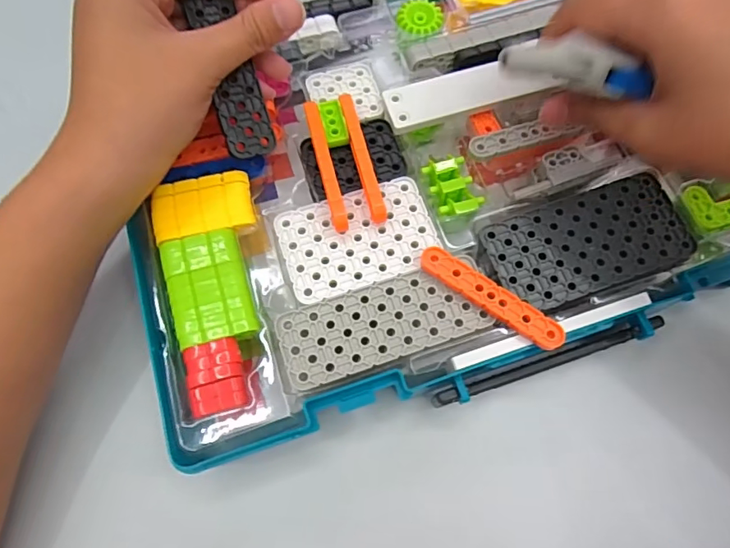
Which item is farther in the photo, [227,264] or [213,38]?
[227,264]

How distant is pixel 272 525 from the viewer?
24.5 cm

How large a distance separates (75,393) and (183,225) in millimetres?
105

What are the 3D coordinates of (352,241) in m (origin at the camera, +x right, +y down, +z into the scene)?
(-0.006, -0.016, 0.251)

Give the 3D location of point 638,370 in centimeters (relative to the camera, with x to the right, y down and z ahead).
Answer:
(14.7, 5.1, 26.5)

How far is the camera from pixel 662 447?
0.253m

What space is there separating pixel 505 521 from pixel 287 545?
0.352ft

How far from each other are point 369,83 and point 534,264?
0.135 metres

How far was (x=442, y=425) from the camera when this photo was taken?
0.260 meters

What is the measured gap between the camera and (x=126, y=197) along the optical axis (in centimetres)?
22.8

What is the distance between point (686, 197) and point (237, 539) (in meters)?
0.283

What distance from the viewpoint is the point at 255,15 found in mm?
234

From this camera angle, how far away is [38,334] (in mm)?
219

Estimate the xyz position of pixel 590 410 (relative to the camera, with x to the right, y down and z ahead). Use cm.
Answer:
(11.8, 7.1, 25.8)

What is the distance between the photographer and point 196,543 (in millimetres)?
242

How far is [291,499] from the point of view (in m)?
0.249

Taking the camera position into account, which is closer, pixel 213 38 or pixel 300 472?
pixel 213 38

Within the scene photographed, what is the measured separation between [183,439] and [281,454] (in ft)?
0.181

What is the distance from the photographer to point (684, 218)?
25.2cm

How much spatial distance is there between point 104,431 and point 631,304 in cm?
27.0

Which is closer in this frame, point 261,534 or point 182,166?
point 261,534
